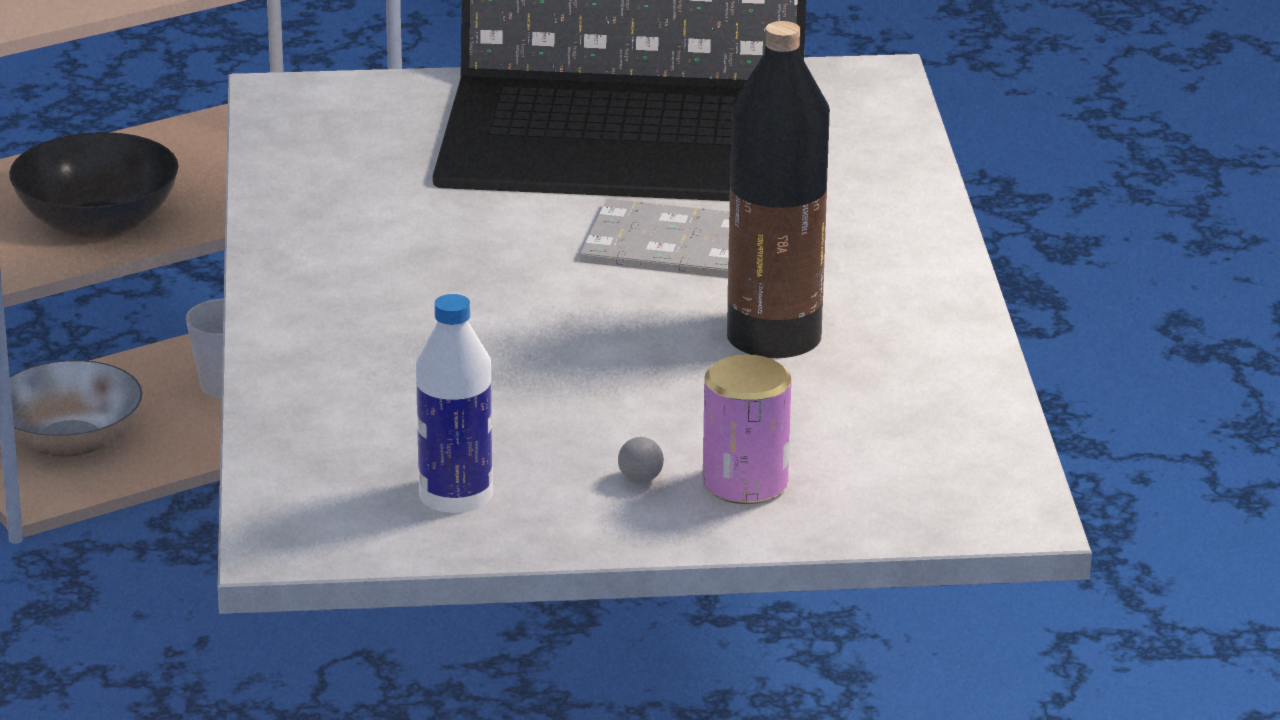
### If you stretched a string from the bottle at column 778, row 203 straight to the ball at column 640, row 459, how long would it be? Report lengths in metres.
0.29 meters

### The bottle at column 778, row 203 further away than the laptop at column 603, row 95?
no

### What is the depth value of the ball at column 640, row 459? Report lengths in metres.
3.29 meters

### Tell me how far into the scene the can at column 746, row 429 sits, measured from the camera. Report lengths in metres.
3.24 meters

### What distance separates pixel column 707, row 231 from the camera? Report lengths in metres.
3.70 meters

